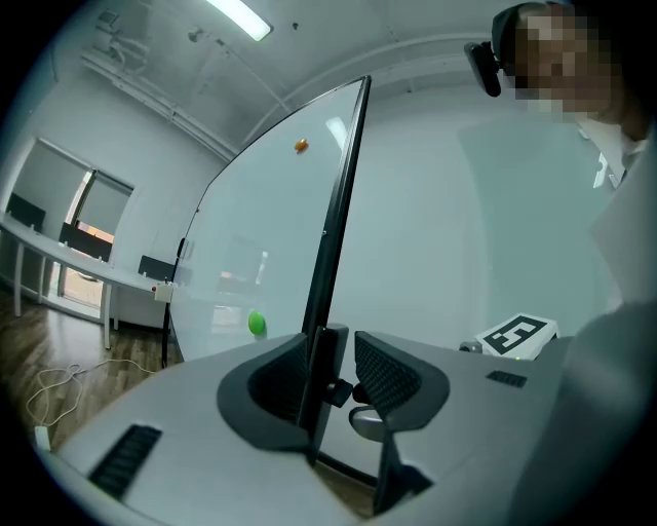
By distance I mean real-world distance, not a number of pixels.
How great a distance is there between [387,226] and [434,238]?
0.775 feet

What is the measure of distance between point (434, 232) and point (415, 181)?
322mm

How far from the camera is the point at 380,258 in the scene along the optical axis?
0.732 metres

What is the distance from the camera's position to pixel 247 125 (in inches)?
72.12

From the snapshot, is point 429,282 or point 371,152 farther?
point 371,152

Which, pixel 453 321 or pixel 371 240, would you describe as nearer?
pixel 453 321

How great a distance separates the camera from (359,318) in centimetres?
70.7

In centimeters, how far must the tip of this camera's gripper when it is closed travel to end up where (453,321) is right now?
67.4

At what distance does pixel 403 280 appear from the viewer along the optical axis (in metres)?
0.658

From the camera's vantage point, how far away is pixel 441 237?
0.620 meters

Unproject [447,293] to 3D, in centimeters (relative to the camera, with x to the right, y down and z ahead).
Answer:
(49.3, 14.2, 56.0)

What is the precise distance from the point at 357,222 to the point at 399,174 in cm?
38.8

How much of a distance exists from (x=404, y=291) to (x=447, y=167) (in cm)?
72.4

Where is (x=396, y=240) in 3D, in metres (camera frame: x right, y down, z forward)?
(0.320, -0.093, 0.715)

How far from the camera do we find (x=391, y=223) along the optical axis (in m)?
0.747

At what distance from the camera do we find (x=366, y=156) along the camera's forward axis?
36.73 inches

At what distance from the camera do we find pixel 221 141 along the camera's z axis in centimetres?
165.7

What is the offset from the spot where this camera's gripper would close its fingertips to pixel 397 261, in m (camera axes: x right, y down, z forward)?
(0.306, -0.046, 0.581)

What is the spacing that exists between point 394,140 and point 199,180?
2599 millimetres

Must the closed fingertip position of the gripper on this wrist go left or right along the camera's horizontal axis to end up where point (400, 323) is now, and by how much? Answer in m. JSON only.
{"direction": "right", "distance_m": 0.299}

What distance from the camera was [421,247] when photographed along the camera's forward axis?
65.5 cm

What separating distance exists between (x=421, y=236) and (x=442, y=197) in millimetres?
248

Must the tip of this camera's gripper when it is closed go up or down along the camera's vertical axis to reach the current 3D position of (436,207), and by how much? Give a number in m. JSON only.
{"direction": "up", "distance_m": 0.315}

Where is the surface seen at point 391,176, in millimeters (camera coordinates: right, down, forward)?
(357, -492, 811)
